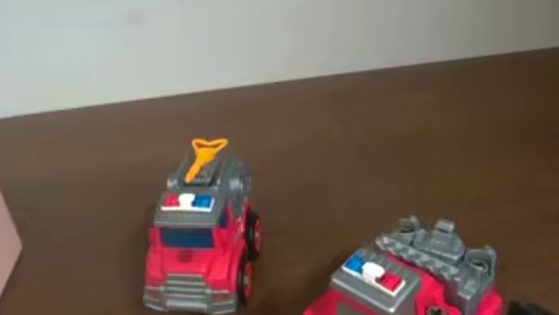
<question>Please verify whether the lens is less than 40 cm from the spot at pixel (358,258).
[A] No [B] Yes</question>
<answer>B</answer>
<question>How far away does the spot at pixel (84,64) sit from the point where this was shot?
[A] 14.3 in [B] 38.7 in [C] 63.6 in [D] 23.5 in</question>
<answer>D</answer>
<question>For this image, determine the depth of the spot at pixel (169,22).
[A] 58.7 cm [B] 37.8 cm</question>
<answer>A</answer>
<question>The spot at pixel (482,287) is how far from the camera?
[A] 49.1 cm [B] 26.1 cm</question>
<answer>B</answer>
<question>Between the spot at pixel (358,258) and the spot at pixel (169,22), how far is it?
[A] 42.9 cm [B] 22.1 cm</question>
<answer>A</answer>
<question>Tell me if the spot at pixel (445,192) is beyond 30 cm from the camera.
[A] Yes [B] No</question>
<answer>A</answer>
